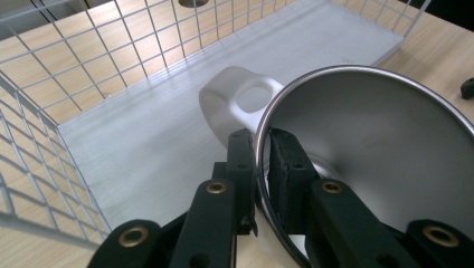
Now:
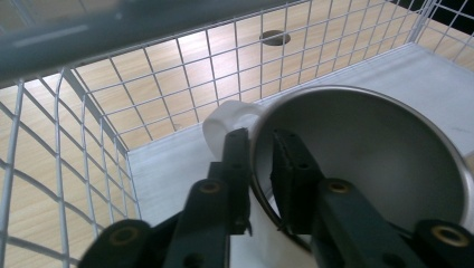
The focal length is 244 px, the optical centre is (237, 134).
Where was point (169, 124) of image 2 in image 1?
[96, 92]
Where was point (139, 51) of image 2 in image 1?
[48, 26]
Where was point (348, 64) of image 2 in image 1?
[261, 16]
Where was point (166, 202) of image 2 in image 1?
[106, 162]
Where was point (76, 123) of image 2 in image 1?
out of view
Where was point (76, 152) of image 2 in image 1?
out of view
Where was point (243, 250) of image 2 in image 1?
[184, 186]
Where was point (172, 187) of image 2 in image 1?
[110, 148]
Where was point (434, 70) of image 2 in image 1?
[330, 16]
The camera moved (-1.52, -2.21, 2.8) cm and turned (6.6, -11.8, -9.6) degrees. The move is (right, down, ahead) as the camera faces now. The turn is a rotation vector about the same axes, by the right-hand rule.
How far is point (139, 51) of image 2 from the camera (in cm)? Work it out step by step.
In image 1: (48, 26)
Lens distortion: small
Without the rotation = (48, 26) rotated by (-6.6, 11.8, 9.6) degrees = (139, 47)
Shift in y = 47 - 51 = -4 px, too small to triangulate
Depth ~ 37.9 cm
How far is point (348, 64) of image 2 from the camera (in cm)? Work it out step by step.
In image 1: (261, 16)
Lens distortion: small
Without the rotation = (261, 16) rotated by (-6.6, 11.8, 9.6) degrees = (328, 54)
Shift in x = 328 - 348 = -20 px
Pixels from centre = 328 - 237 = 91 px
Depth = (focal length * move right - pixels from centre * move ahead) / shift = (244 * (-1.52) - 91 * 2.8) / (-20) = (-370.88 - 254.8) / (-20) = -625.68 / (-20) = 31.3 cm
